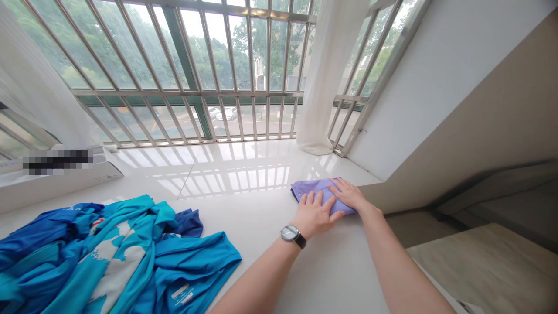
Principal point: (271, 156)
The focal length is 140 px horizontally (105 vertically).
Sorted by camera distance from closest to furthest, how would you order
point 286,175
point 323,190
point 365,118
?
point 323,190, point 365,118, point 286,175

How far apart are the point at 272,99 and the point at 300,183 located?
2.683 ft

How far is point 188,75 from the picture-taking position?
2.444ft

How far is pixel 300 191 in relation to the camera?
1.492 ft

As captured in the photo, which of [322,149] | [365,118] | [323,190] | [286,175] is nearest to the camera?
[323,190]

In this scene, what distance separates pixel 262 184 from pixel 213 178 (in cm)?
55.1

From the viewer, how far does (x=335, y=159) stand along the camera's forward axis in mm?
920

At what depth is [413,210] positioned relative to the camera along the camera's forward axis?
1067 mm

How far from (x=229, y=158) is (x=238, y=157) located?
77 mm

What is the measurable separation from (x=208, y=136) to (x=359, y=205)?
1097mm

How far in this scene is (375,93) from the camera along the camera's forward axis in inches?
23.87

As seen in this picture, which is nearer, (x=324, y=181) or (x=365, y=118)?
(x=324, y=181)

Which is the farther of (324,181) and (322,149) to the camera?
(322,149)

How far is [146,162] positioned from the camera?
110.0cm

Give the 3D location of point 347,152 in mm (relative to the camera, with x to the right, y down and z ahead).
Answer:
(467, -35, 832)

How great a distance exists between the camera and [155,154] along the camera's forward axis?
41.76 inches

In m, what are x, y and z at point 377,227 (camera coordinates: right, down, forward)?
(0.242, 0.215, 0.308)

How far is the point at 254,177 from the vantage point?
148.5 cm

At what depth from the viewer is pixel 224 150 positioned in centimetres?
113.5

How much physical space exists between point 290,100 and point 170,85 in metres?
0.754

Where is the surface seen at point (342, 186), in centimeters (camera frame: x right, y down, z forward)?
(24.0, 13.6, 45.9)

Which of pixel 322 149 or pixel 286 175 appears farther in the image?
pixel 286 175

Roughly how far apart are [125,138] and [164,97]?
485 millimetres
